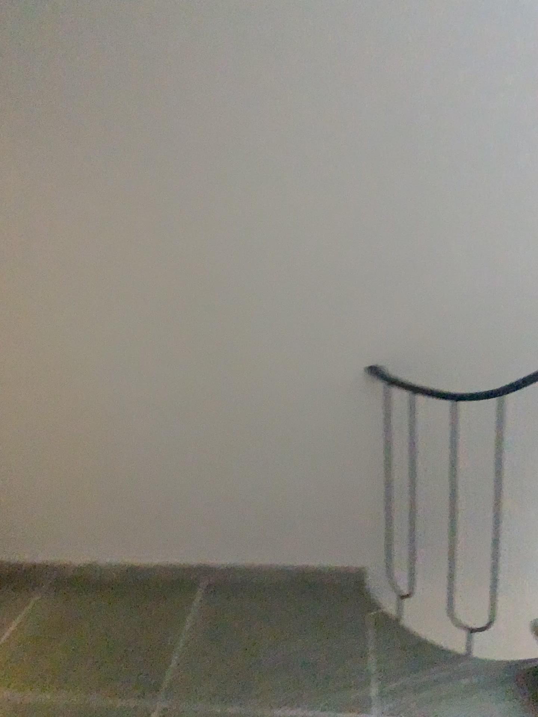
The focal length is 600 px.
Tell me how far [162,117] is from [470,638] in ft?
7.89

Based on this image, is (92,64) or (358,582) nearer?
(92,64)

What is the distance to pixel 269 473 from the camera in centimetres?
243

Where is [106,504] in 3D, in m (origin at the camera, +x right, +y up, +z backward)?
(-0.69, -0.66, -2.56)

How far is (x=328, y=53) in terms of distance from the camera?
2.07 m

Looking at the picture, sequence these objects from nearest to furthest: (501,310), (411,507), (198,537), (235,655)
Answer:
(235,655) → (501,310) → (411,507) → (198,537)

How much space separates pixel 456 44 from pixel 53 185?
154 cm

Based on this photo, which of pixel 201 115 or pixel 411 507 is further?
pixel 411 507

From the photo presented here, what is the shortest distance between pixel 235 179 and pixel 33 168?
784 millimetres

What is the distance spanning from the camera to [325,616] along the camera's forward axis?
224cm

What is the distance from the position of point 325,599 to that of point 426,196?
62.3 inches

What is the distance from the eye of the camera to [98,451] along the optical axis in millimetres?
2512

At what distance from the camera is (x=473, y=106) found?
205 centimetres

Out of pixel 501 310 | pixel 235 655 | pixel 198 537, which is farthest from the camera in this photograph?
pixel 198 537

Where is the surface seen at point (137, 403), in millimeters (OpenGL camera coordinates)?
(-534, -216, -2441)

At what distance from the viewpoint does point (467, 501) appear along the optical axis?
2.35m

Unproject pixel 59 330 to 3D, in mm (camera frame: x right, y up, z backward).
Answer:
(-847, 82, -2420)

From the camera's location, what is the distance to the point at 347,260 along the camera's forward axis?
87.4 inches

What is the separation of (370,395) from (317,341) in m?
0.29

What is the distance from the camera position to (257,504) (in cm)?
247

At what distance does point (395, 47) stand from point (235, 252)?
90 centimetres

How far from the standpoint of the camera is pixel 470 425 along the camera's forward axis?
2.29 meters

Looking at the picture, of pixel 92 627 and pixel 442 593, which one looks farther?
pixel 442 593
